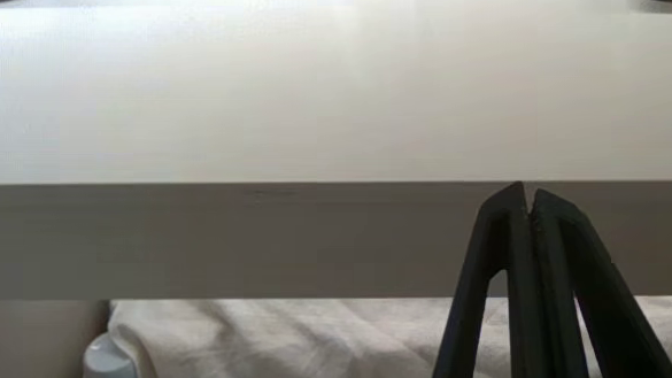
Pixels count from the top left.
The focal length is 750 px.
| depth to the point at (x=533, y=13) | 543 mm |
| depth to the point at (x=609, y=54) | 490 mm |
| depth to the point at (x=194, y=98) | 497 mm |
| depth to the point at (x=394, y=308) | 747 mm |
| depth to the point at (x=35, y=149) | 472 mm |
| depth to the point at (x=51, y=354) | 751 mm |
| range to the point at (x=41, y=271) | 493 mm |
